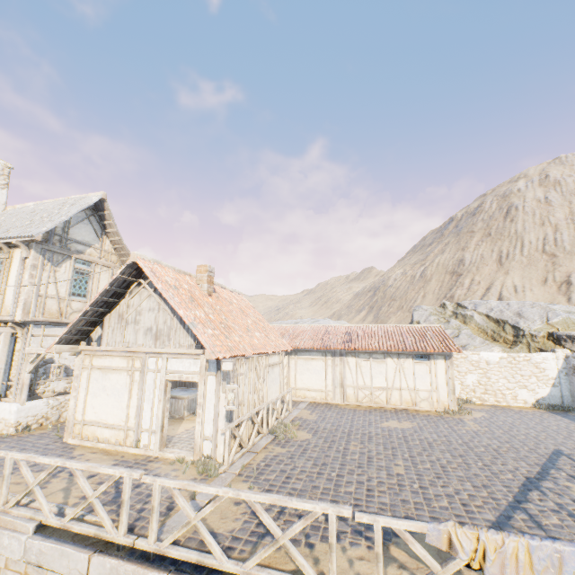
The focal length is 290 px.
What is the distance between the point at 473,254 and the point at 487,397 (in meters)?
46.2

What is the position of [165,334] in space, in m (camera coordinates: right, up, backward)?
(-3.85, -1.49, -9.09)

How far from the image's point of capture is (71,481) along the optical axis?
22.9ft

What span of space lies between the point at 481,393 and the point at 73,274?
2232 centimetres

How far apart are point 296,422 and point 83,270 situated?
11.6 m

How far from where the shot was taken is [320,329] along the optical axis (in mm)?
19188

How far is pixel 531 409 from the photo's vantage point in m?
15.6

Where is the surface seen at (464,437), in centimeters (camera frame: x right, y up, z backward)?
(667, -562, -1080)

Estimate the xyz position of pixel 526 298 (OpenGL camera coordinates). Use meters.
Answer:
(32.06, -1.50, -38.50)

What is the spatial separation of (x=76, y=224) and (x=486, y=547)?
16.3 m

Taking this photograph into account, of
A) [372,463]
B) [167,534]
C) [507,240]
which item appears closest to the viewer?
[167,534]

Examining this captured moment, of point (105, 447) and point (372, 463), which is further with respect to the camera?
point (105, 447)

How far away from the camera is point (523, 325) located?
1966cm

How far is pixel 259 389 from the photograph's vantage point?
1062cm

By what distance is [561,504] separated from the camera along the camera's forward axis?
250 inches

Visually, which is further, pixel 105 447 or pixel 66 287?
pixel 66 287

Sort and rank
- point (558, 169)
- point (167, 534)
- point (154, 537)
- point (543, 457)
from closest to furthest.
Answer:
point (154, 537) → point (167, 534) → point (543, 457) → point (558, 169)

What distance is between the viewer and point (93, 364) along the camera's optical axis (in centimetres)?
980

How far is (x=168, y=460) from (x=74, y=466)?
11.5ft

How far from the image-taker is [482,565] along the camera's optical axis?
11.1 feet

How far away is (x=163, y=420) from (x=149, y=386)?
3.74ft

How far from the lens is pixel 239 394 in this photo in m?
9.11
